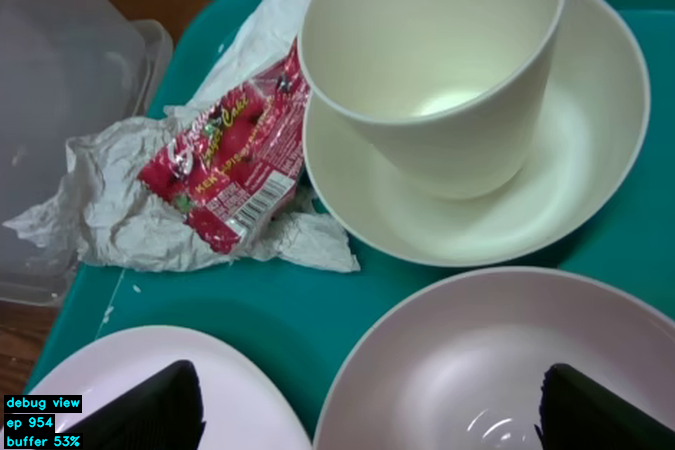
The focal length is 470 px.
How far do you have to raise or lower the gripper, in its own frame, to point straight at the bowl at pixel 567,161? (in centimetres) 1.4 cm up
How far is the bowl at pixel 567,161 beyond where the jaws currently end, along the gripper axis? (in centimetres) About 10.8 cm
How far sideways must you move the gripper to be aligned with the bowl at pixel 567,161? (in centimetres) 7.9 cm right
